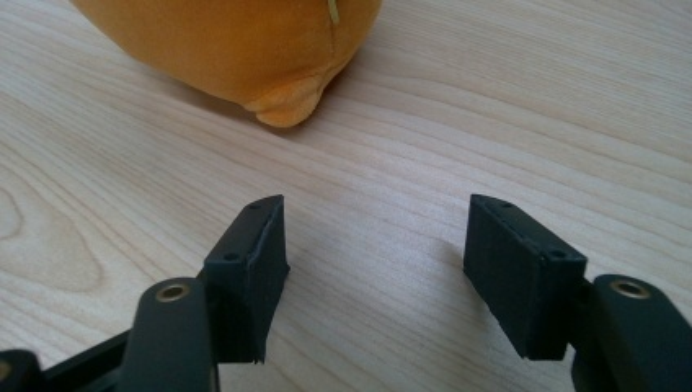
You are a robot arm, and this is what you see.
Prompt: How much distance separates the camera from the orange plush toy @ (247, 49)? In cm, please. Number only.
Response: 10.2

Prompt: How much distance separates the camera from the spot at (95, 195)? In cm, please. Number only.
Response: 12.2

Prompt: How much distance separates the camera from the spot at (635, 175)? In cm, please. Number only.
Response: 12.6

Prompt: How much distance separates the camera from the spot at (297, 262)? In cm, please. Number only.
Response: 10.9

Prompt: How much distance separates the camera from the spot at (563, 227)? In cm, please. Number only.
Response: 11.5

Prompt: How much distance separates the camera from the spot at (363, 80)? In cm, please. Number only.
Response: 15.1

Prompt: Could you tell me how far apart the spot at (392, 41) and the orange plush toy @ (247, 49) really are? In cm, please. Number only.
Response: 8.6

